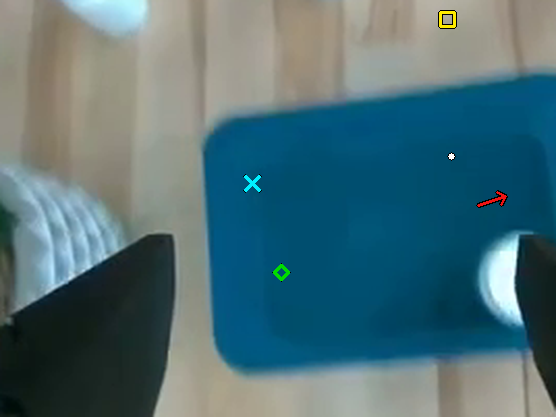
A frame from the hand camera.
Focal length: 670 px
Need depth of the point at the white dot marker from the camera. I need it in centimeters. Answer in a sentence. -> The distance between the lens and the point at the white dot marker is 37.8 cm.
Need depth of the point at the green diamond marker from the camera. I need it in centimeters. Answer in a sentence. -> The camera is separated from the point at the green diamond marker by 39.1 cm.
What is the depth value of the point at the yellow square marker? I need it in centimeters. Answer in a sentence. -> In this image, the depth of the point at the yellow square marker is roughly 39.0 cm.
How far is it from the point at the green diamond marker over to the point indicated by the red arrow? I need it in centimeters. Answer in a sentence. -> The point at the green diamond marker and the point indicated by the red arrow sit about 13.2 cm from each other.
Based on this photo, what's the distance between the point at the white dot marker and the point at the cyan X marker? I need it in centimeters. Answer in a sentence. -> The actual distance between the point at the white dot marker and the point at the cyan X marker is close to 11.6 cm.
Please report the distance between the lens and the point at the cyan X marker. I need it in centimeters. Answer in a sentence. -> Relative to the camera, the point at the cyan X marker sits at a depth of 39.9 cm.
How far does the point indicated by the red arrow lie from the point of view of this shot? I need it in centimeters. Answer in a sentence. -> The scene depth at the point indicated by the red arrow is 36.8 cm.
